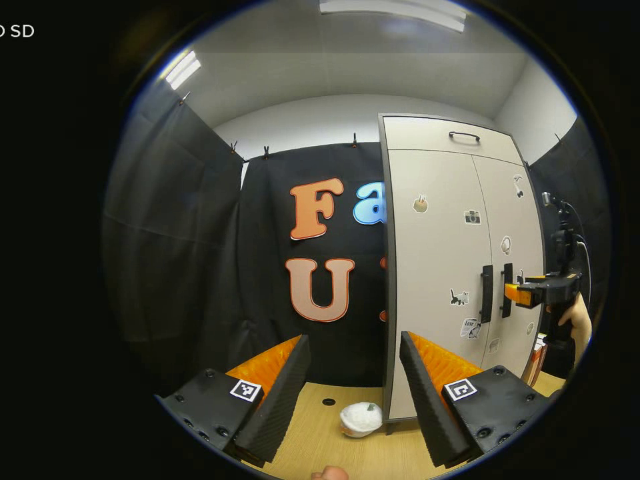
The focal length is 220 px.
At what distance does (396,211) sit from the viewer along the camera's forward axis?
458 mm

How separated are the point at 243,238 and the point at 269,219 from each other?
0.655 ft

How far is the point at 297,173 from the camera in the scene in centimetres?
117.2

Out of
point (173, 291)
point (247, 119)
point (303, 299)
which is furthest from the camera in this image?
point (247, 119)

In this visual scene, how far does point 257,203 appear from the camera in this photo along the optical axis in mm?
1213

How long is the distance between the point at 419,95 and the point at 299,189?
1932 millimetres

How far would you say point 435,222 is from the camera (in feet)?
1.394

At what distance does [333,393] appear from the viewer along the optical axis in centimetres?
76.0

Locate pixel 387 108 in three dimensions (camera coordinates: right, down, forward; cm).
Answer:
(61.9, -154.6, 170.6)

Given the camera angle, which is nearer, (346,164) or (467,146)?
(467,146)

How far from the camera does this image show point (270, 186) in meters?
1.206

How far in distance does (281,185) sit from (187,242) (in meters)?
0.628

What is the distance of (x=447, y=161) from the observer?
1.457 ft

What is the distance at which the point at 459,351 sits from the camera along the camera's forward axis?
37.1 cm

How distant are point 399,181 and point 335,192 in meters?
0.605

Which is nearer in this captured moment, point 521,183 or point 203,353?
point 521,183

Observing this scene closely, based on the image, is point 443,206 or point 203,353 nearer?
point 443,206

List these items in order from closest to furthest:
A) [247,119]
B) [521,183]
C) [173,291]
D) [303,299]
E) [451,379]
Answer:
[451,379], [521,183], [173,291], [303,299], [247,119]

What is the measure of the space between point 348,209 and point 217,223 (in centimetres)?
73.0

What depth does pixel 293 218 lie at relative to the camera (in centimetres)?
111.6

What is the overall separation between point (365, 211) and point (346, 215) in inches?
3.70

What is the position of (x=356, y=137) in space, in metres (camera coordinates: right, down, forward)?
(0.191, -0.683, 1.102)

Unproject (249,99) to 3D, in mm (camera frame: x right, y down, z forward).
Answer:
(-955, -1942, 1954)
